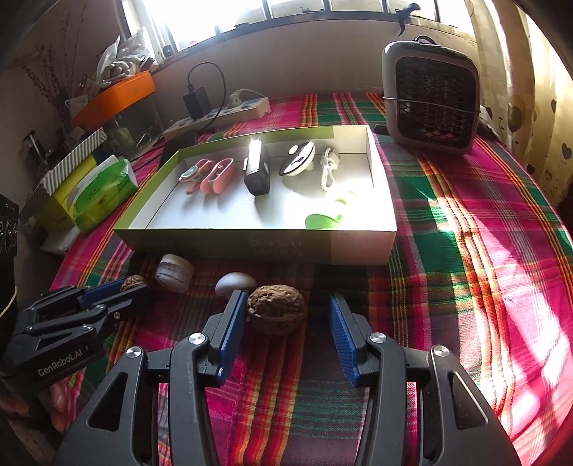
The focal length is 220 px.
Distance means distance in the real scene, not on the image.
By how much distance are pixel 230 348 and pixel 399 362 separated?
6.5 cm

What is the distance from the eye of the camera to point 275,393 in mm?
100

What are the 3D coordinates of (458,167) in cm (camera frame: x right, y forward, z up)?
(19.8, 18.4, 8.3)

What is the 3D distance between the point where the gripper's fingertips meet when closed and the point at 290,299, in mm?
20

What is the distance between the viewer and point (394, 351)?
6.7 cm

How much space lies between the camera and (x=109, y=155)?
45.5 centimetres

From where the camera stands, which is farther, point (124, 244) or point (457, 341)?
point (124, 244)

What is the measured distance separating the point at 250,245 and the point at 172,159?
0.20 meters

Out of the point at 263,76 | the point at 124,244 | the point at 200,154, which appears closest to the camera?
the point at 124,244

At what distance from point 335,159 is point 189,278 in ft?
0.56

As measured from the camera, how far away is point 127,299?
0.408 feet

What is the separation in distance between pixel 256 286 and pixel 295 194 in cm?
9.4

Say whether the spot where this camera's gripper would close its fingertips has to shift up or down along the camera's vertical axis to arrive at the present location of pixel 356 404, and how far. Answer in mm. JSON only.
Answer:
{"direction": "down", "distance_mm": 49}

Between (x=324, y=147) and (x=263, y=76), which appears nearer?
(x=324, y=147)

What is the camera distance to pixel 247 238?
0.14 m

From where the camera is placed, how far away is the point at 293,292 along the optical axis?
0.11 m

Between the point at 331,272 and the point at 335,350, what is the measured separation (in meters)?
0.05

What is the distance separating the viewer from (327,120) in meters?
0.31

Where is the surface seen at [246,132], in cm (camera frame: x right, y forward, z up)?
(-6.4, 32.8, 17.7)

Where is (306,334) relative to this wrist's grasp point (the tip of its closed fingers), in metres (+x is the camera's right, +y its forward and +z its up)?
(0.011, -0.010, -0.018)

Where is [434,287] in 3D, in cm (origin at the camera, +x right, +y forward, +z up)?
(9.7, 11.6, -3.0)

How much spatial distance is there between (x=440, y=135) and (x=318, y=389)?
10.44 inches

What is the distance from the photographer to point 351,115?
0.31 meters

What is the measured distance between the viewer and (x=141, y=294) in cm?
13.5

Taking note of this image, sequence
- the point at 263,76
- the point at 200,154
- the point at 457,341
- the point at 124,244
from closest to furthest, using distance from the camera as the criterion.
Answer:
the point at 457,341 → the point at 124,244 → the point at 200,154 → the point at 263,76

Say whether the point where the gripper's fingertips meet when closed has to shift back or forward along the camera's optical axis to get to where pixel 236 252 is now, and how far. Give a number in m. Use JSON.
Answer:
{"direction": "forward", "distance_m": 0.024}
